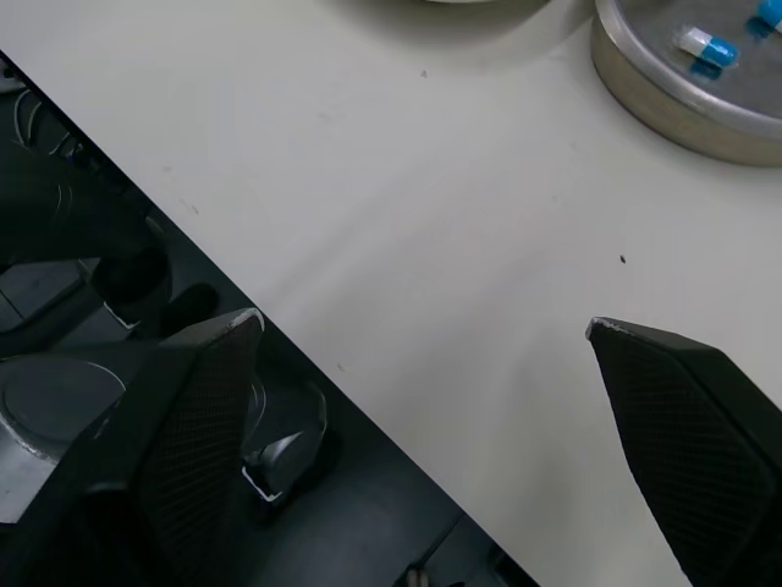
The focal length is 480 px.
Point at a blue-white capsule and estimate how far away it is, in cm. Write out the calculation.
Pixel: (699, 43)
Edge pixels: (678, 34), (736, 60)
Size in the image = sqrt((736 - 678)**2 + (60 - 34)**2) = 64 px
Physical size ~ 2.5 cm
Depth = focal length * physical size / size in the image = 480 * 2.5 / 64 = 18.8 cm
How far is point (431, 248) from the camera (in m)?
0.171
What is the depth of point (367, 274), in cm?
16.8
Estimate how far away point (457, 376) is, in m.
0.153
